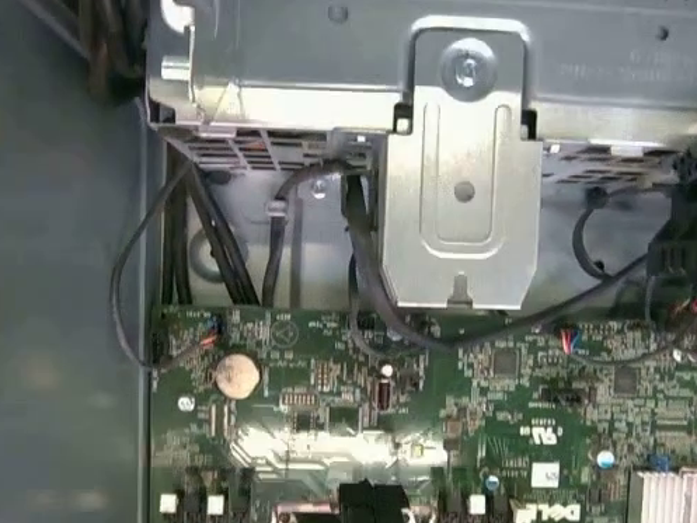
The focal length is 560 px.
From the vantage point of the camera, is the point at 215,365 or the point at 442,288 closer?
the point at 442,288

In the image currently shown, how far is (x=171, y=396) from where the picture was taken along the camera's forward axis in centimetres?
25.3

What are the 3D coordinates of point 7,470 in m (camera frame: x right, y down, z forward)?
(-0.088, 0.054, 0.137)

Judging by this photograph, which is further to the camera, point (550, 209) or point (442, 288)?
point (550, 209)

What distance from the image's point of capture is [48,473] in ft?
0.524

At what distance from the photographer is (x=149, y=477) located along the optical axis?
0.254 metres

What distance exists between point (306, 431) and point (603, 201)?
0.605ft

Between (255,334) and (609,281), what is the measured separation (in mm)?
161

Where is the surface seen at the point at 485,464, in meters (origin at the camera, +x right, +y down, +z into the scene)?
(0.066, 0.097, 0.260)

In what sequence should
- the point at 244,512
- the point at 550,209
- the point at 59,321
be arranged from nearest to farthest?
the point at 59,321 → the point at 244,512 → the point at 550,209

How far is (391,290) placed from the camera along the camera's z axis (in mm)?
175

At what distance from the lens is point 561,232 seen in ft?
0.909

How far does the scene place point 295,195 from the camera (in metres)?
0.270

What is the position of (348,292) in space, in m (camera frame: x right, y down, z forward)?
(0.000, 0.015, 0.270)

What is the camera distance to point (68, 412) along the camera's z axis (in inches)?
6.81

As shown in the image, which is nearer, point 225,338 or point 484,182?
point 484,182

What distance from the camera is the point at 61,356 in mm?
168

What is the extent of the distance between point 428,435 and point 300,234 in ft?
0.373

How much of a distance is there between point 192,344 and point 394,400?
0.321ft

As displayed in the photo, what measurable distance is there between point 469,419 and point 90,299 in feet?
0.572

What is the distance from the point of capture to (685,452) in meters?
0.265

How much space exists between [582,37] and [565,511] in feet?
0.695

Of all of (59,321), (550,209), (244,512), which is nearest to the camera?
(59,321)
